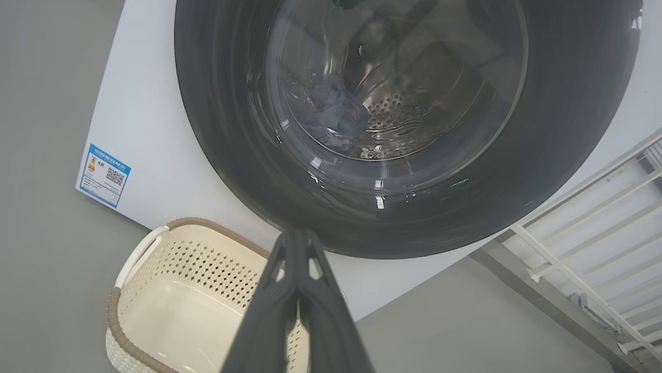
(1) i need the depth for point (474, 75)
[1] 76 centimetres
[2] 36 centimetres
Solution: 2
(2) How far are point (264, 157) and point (185, 295) from each other?
[1] 14 centimetres
[2] 6 centimetres
[3] 30 centimetres
Solution: 3
(3) Next: depth of point (582, 328) minus depth of point (68, 347).
[1] 117 centimetres
[2] 274 centimetres
[3] 179 centimetres
Solution: 1
(4) Tell me the distance from the viewpoint to point (144, 45).
[1] 19 centimetres
[2] 60 centimetres
[3] 34 centimetres
Solution: 3
(5) Is point (185, 295) more in the foreground than point (264, 157)?
[1] Yes
[2] No
Solution: 2
